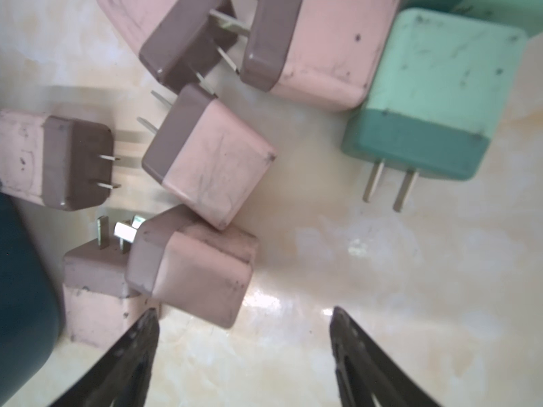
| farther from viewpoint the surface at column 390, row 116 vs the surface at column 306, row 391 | The surface at column 306, row 391. |
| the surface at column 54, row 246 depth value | 12.8 centimetres. |
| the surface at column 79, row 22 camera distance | 10.8 centimetres. |
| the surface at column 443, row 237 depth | 11.3 centimetres. |
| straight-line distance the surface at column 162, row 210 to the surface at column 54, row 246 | 7.8 centimetres. |
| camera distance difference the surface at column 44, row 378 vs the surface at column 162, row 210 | 2.1 centimetres. |
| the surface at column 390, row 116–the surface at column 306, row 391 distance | 13.1 centimetres. |
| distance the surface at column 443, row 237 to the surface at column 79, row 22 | 20.7 centimetres. |
